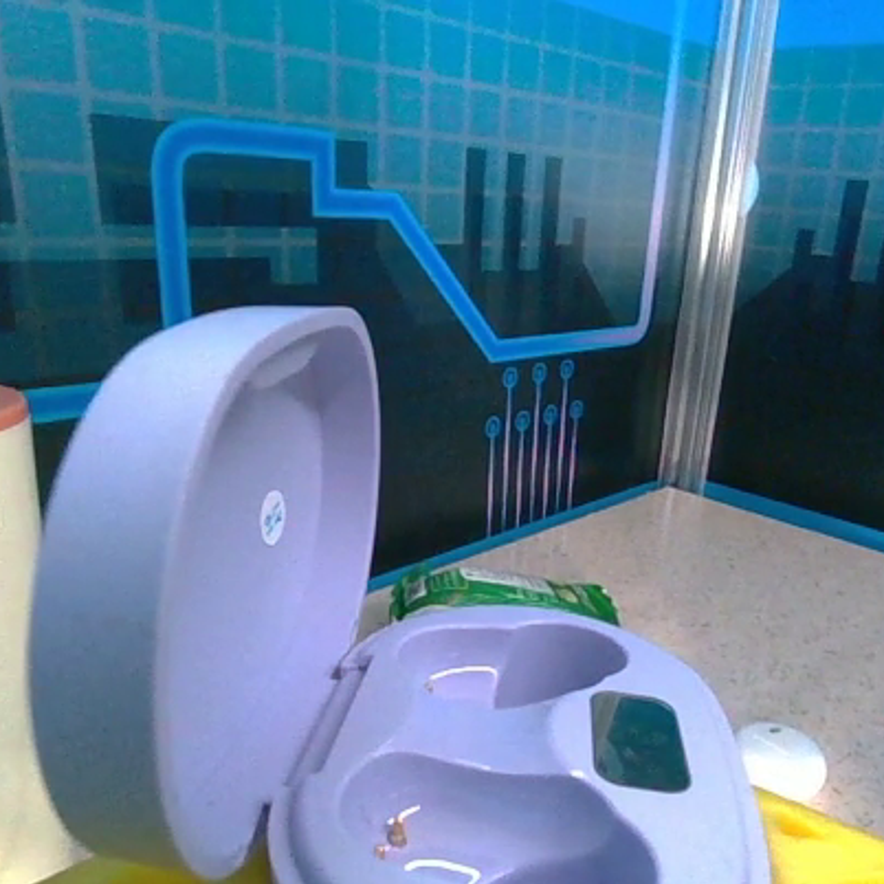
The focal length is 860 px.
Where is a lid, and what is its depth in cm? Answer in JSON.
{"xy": [172, 625], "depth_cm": 4.7}
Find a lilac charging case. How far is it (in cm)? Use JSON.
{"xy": [500, 803], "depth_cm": 7.1}
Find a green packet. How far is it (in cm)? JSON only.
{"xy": [451, 588], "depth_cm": 49.6}
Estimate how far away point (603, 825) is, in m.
0.068
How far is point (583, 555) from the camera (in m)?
0.686
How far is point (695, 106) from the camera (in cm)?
78.1
